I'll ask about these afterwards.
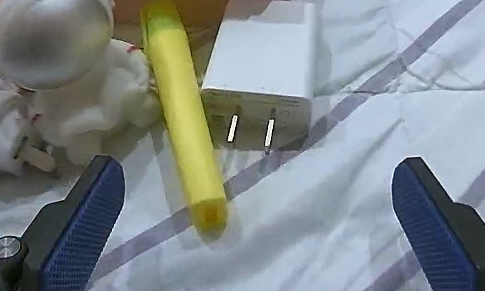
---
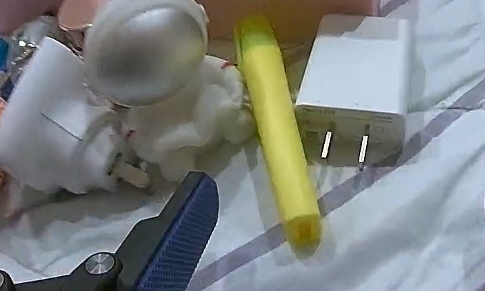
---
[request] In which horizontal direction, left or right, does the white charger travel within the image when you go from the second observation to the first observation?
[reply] left
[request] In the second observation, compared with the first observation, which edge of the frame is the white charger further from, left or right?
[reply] left
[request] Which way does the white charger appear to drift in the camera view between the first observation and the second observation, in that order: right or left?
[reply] right
